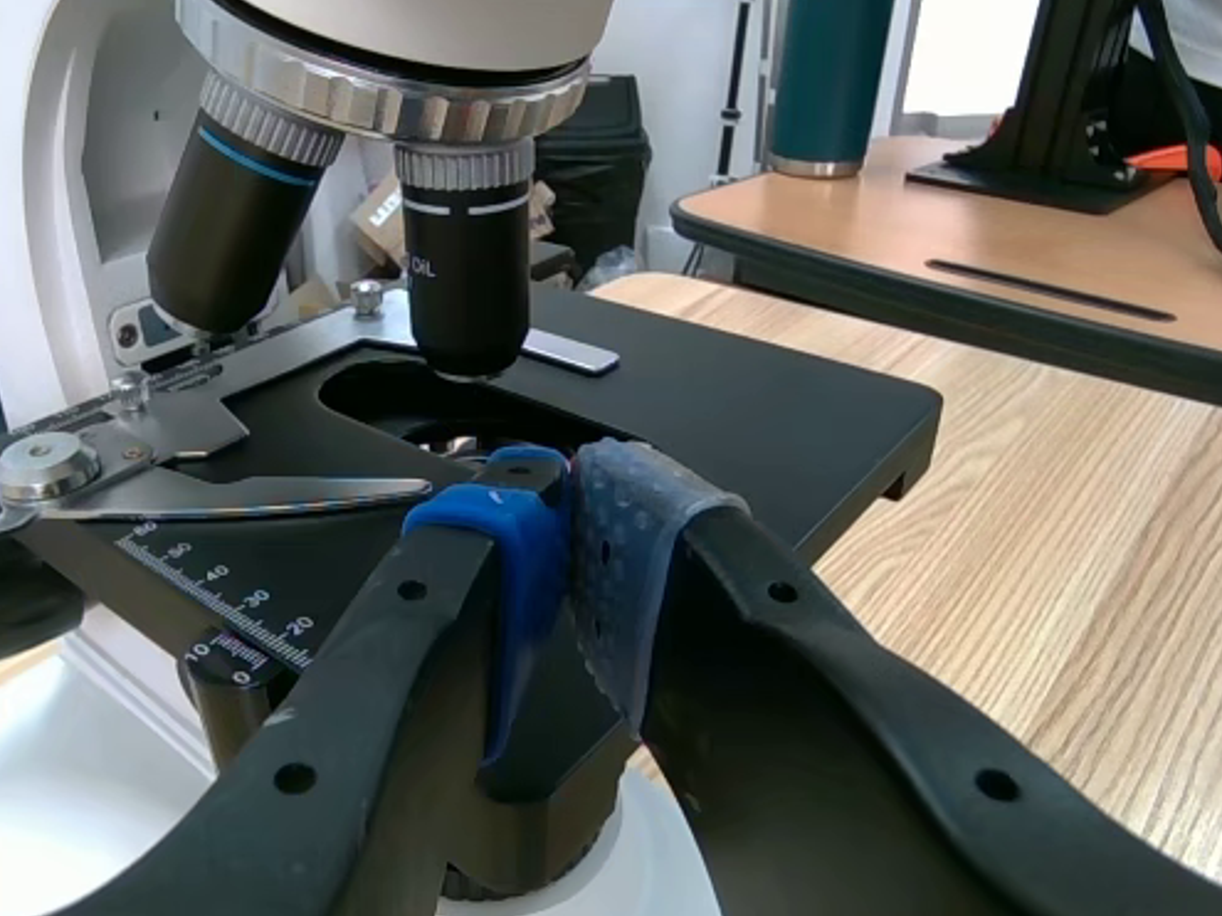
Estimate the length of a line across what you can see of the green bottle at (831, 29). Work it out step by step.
Actual size ≈ 9.9 cm
Endpoints: (785, 22), (887, 39)
Size in pixels = √((887 - 785)² + (39 - 22)²) = 103 px
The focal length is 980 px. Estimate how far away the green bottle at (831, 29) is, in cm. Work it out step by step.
Distance = focal length · actual size / size in pixels = 980 · 9.9 / 103 = 94.2 cm
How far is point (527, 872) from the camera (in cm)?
11.6
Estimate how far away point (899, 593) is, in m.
0.420
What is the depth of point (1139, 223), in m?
0.815
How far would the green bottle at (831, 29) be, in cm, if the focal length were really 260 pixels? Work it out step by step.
Distance = focal length · actual size / size in pixels = 260 · 9.9 / 103 = 25.0 cm
